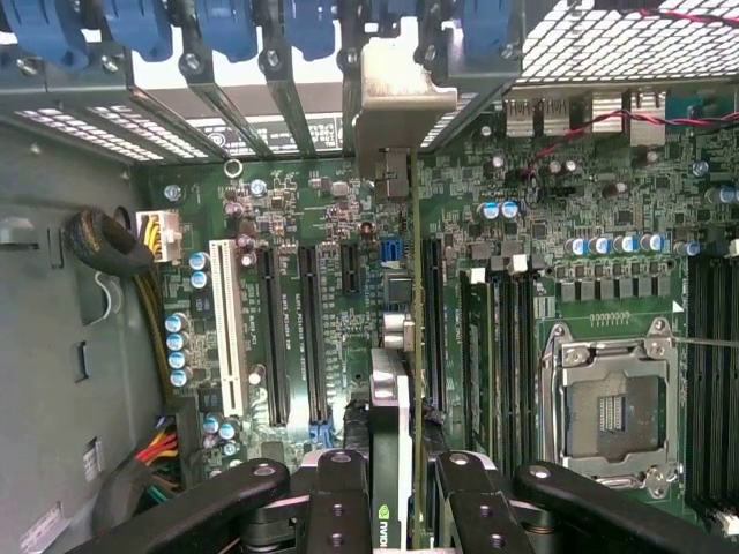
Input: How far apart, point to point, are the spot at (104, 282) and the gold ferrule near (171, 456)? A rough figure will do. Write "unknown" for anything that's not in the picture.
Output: unknown
Input: How far away from the viewer does the motherboard near (290, 231) sit? A rough figure will do. Write "unknown" for anything that's not in the picture.
Output: It's about 23 centimetres away.
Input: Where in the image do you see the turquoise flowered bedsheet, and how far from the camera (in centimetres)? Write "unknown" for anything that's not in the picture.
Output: unknown
Input: In this image, is the spot at (674, 466) over 60 centimetres away from the camera?
Output: No
Input: What distance is the spot at (328, 320) from the camera at? A rough figure will do.
Output: That's 23 centimetres.
Input: What's the camera's distance to the gpu? A rough figure will do. Write "unknown" for anything that's not in the picture.
Output: It's about 13 centimetres away.
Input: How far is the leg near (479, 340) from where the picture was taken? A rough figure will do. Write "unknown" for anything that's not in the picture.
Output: unknown
